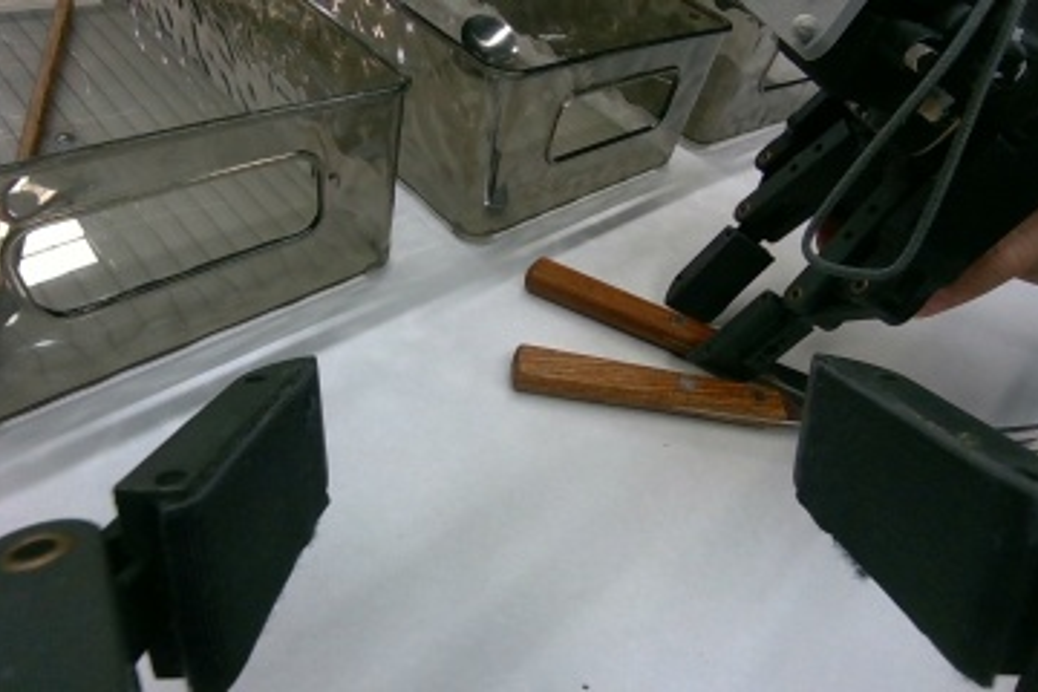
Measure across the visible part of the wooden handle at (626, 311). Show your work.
True size ≈ 7.2 cm
Edges: (528, 270), (698, 342)
Size in pixels = √((698 − 528)² + (342 − 270)²) = 185 px
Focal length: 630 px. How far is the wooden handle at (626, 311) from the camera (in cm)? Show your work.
Depth = focal length × true size ÷ size in pixels = 630 × 7.2 ÷ 185 = 24.5 cm
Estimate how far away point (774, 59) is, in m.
0.35
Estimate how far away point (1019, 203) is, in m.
0.16
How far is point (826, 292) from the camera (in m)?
0.20
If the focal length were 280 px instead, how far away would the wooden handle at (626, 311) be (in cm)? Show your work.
Depth = focal length × true size ÷ size in pixels = 280 × 7.2 ÷ 185 = 10.9 cm
